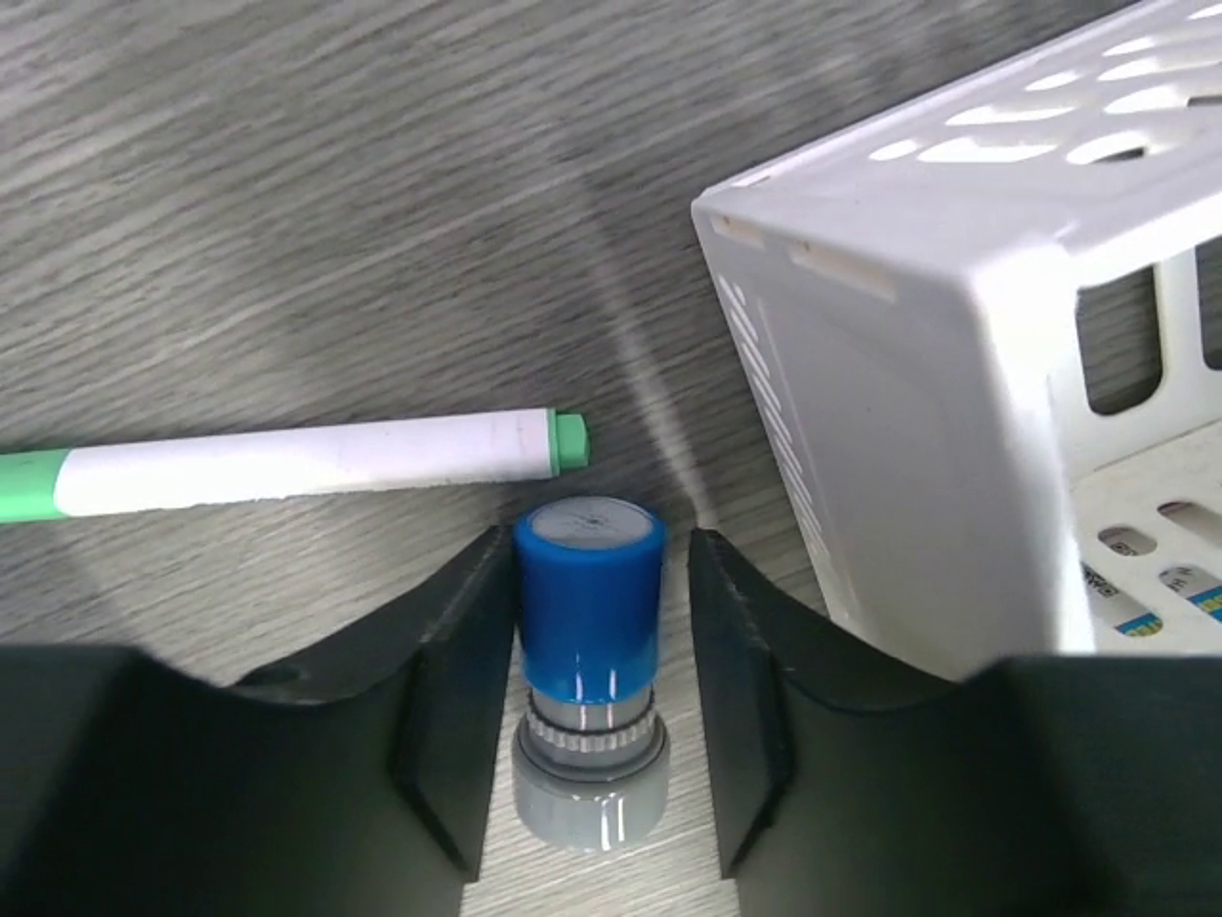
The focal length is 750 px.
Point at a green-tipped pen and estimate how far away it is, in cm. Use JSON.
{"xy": [306, 465], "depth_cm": 13.4}
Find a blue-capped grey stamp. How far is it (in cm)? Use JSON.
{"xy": [589, 648], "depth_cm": 12.7}
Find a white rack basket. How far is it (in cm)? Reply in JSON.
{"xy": [917, 383], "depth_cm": 6.4}
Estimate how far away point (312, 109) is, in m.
0.12
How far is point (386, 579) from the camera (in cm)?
15.3
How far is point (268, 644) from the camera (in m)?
0.16
